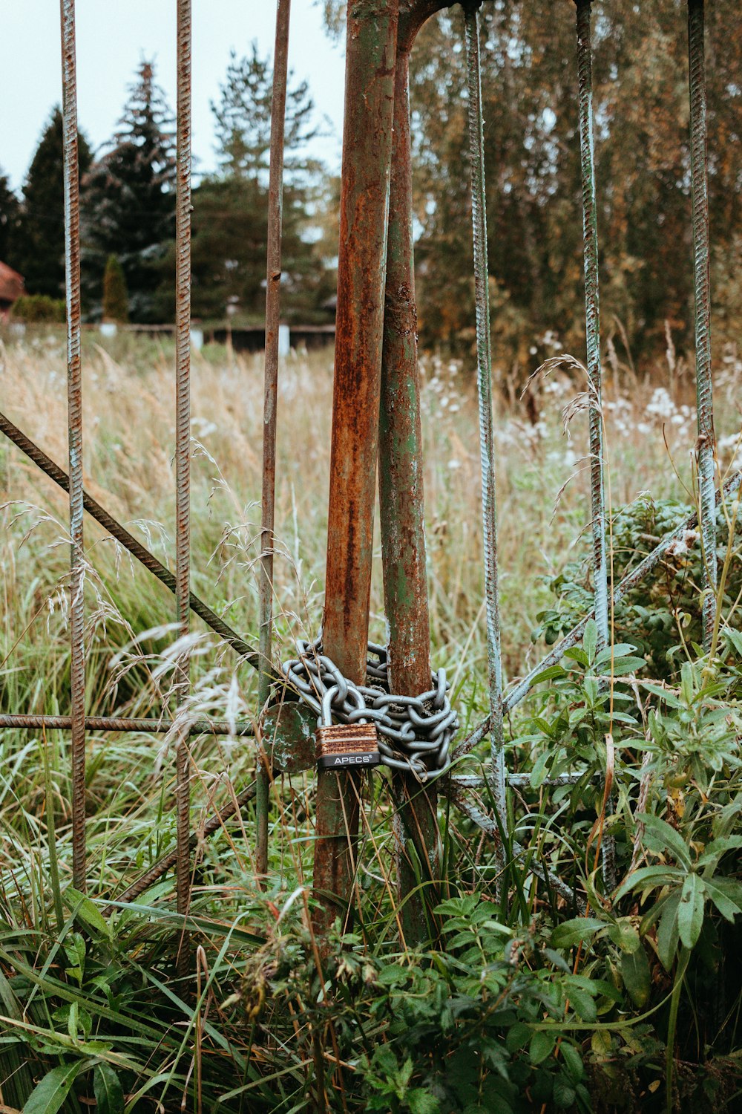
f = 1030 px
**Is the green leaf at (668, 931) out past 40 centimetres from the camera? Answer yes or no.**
Yes

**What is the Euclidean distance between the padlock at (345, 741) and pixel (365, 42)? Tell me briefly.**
Around 63.8 centimetres.

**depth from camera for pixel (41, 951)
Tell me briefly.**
It's 106.7 centimetres away.

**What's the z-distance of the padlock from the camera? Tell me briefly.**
94.8 centimetres, roughly.

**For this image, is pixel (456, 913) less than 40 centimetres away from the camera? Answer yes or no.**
No

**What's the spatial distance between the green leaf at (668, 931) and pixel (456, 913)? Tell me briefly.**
About 18.7 centimetres apart.

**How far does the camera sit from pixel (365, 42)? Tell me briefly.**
Estimated at 93.5 centimetres.

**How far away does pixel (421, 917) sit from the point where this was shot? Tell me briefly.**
105.7 centimetres.

